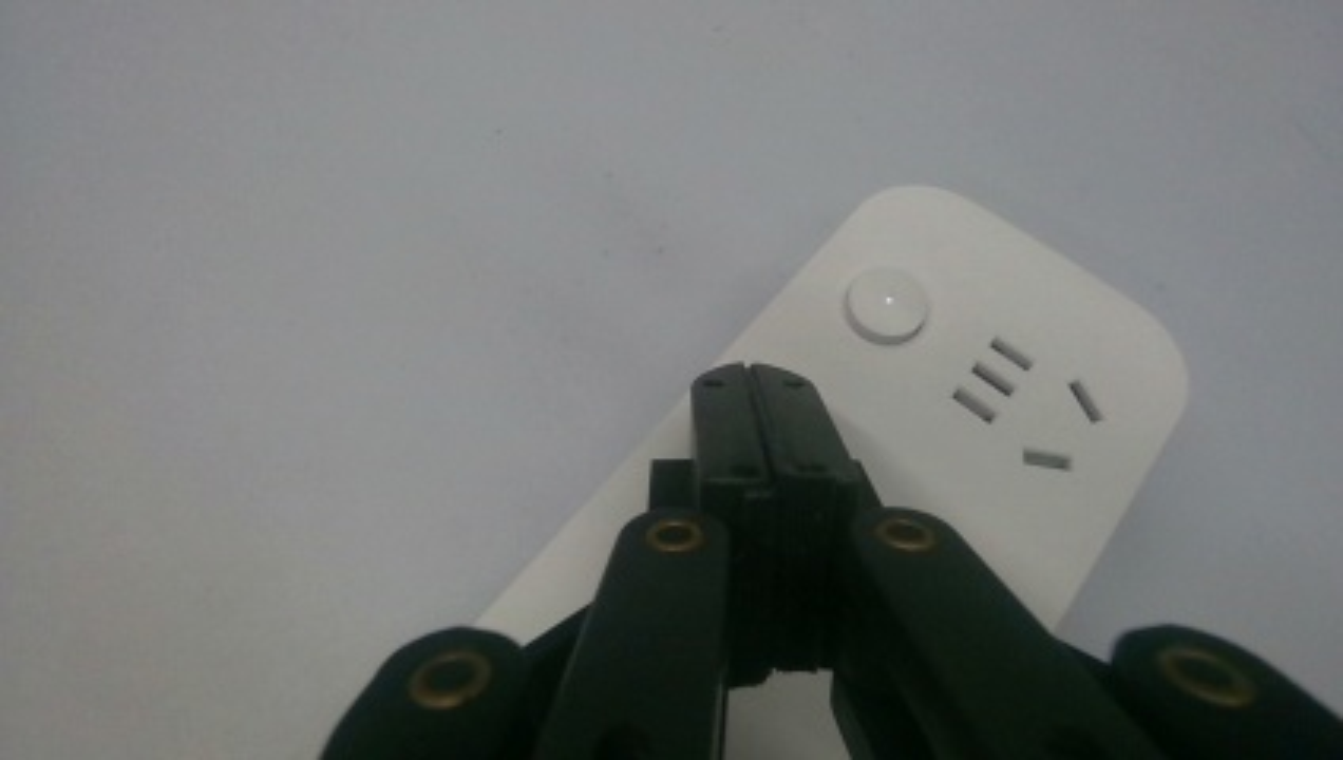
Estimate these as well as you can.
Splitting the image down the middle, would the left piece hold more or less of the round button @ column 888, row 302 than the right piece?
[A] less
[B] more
A
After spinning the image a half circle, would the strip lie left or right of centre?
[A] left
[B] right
A
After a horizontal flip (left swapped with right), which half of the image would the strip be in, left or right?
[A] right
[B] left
B
